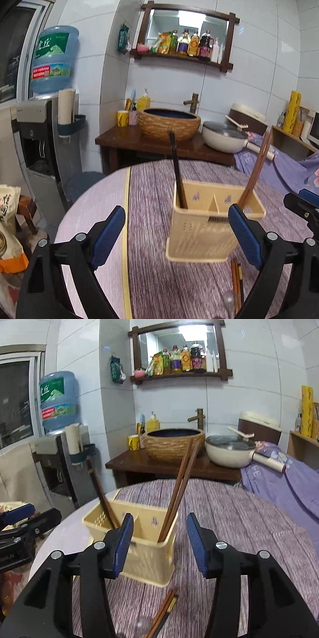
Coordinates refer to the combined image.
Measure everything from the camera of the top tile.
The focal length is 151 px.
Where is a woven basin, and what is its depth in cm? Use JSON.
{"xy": [170, 122], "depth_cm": 74.3}
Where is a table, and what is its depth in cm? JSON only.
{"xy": [153, 196], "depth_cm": 42.4}
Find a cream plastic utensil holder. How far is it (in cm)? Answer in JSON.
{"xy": [199, 228], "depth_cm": 20.1}
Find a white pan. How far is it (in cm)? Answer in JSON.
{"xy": [223, 137], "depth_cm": 75.2}
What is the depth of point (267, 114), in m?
1.100
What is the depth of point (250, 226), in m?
0.080
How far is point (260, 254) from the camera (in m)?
0.060
